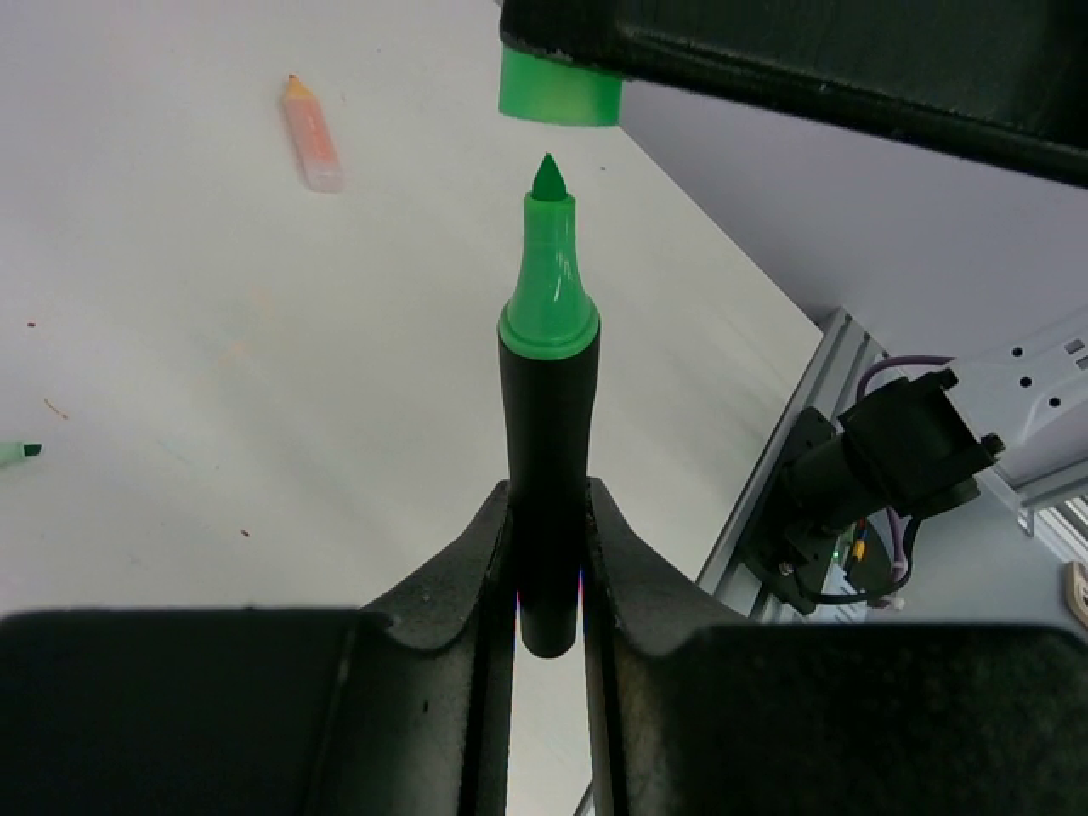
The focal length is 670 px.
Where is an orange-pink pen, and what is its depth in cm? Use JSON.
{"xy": [308, 126], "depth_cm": 44.9}
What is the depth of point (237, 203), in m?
0.397
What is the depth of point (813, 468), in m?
0.495
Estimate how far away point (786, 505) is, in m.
0.505
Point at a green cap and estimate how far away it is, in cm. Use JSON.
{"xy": [553, 92], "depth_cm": 7.5}
